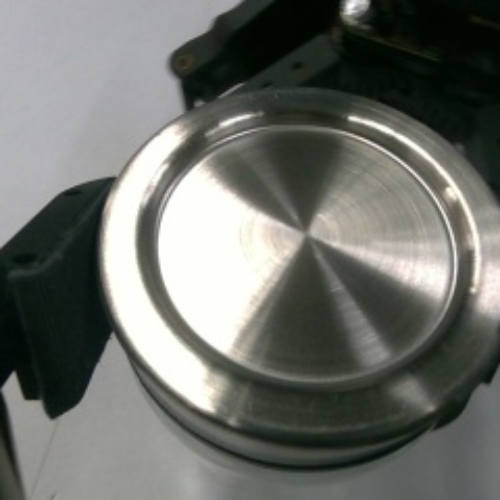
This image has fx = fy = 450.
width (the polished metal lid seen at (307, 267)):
7 centimeters
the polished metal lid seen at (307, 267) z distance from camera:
8 centimeters
